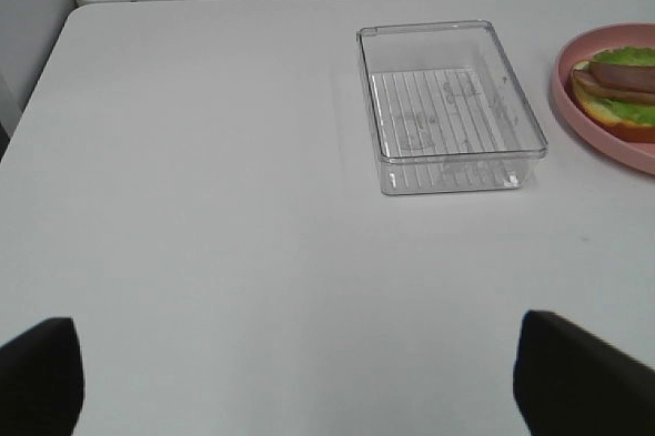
> How far must I translate sideways so my jaws align with the plate at x=634, y=154? [inches] Use signs: + is right.
+11.2
> After a 21 inches push forward along its pointing axis, is the end effector still shy of the plate at x=634, y=154? Yes or no?
No.
